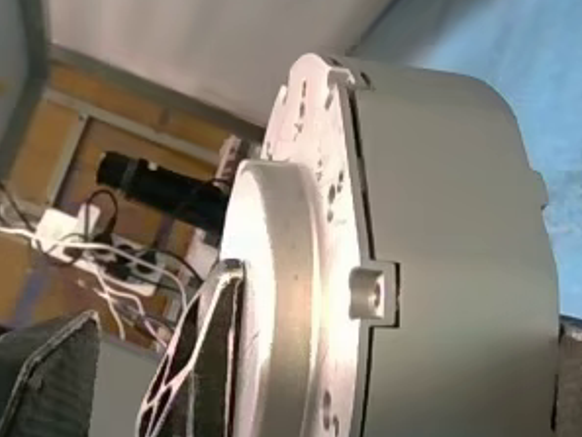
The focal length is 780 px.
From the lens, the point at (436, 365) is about 8.9 centimeters away.
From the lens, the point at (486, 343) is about 9.2 centimeters away.
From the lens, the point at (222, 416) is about 11.1 centimeters away.
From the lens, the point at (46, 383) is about 7.8 centimeters away.
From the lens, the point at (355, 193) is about 9.6 centimeters away.
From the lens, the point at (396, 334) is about 8.9 centimeters away.
